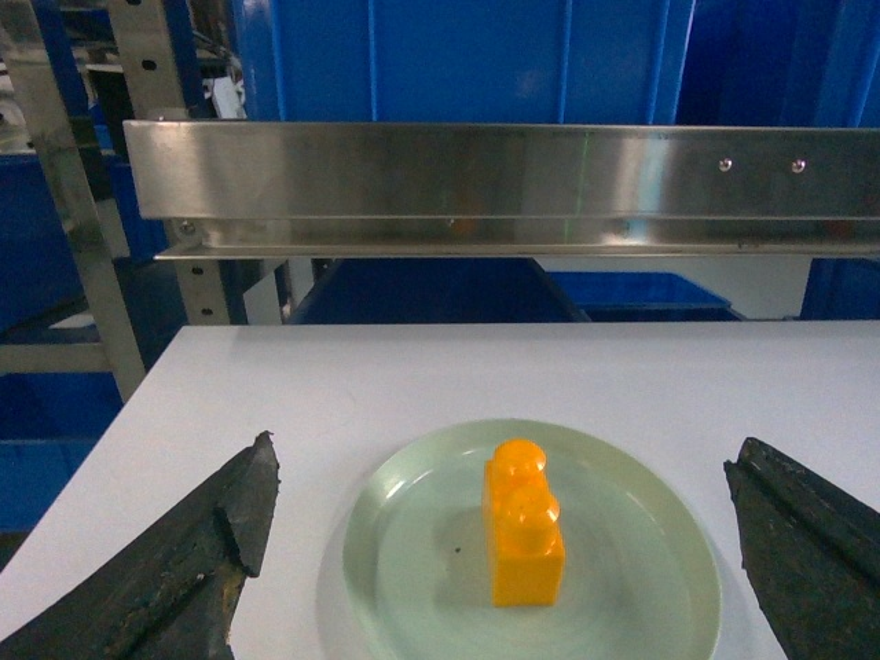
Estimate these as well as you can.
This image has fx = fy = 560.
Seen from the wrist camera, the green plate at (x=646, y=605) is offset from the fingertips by 3.3 in to the right.
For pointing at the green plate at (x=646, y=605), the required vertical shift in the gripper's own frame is down.
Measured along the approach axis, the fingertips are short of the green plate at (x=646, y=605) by 3.5 in.
